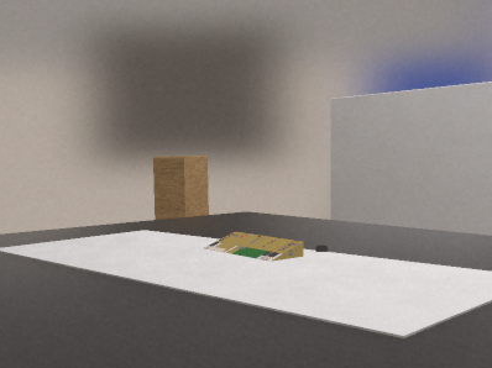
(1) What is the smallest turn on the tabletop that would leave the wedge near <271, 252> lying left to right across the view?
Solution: 52°
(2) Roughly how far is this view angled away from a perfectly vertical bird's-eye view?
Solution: 87°
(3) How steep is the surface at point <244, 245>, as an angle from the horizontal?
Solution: 19°
